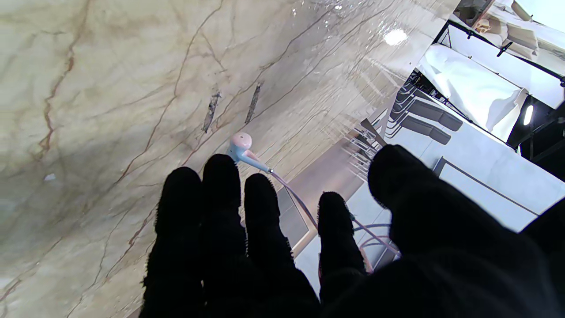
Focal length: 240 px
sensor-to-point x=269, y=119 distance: 0.299 meters.
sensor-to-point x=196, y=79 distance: 0.175 meters.
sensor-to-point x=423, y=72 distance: 3.675 meters.
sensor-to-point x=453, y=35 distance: 3.815 meters.
